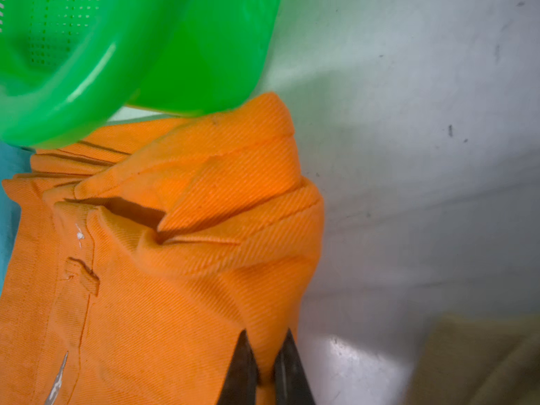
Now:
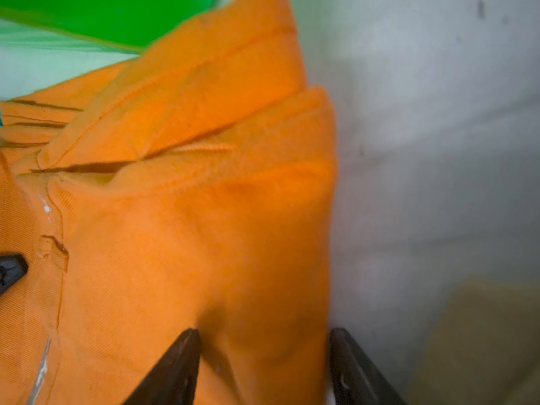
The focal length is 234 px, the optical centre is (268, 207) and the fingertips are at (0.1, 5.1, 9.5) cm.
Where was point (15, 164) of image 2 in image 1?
[47, 192]
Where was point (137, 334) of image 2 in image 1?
[159, 362]
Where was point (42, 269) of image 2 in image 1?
[65, 289]
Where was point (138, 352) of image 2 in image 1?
[159, 377]
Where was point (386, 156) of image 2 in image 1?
[384, 219]
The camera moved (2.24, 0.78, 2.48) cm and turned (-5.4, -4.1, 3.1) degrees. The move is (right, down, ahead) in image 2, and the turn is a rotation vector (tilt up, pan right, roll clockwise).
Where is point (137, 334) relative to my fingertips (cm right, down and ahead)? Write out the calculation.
In image 1: (159, 362)
Lens distortion: small
With the camera's turn undone = (159, 362) rotated by (5.4, 4.1, -3.1) degrees = (191, 333)
Disparity in x = 191 - 137 = 54 px
Pixels from centre = 191 - 268 = -77 px
Depth = (focal length * move right - pixels from centre * move ahead) / disparity = (234 * 2.24 - (-77) * 2.48) / 54 = (524.16 - (-190.96)) / 54 = 715.12 / 54 = 13.2 cm
Right of the camera ≈ -7.4 cm
Down from the camera ≈ 6.7 cm
From the fingertips = (right, down, depth) - fingertips = (-7.4, 6.7, 13.2) - (0.1, 5.1, 9.5) = (-7.5, 1.6, 3.7) cm
Between the fingers? no
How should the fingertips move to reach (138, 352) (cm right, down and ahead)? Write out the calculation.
In image 1: (159, 377)
Lens distortion: small
With the camera's turn undone = (159, 377) rotated by (5.4, 4.1, -3.1) degrees = (192, 346)
Disparity in x = 192 - 138 = 54 px
Pixels from centre = 192 - 268 = -76 px
Depth = (focal length * move right - pixels from centre * move ahead) / disparity = (234 * 2.24 - (-76) * 2.48) / 54 = (524.16 - (-188.48)) / 54 = 712.64 / 54 = 13.2 cm
Right of the camera ≈ -7.3 cm
Down from the camera ≈ 7.6 cm
From the fingertips = (right, down, depth) - fingertips = (-7.3, 7.6, 13.2) - (0.1, 5.1, 9.5) = (-7.4, 2.5, 3.7) cm
Between the fingers? no
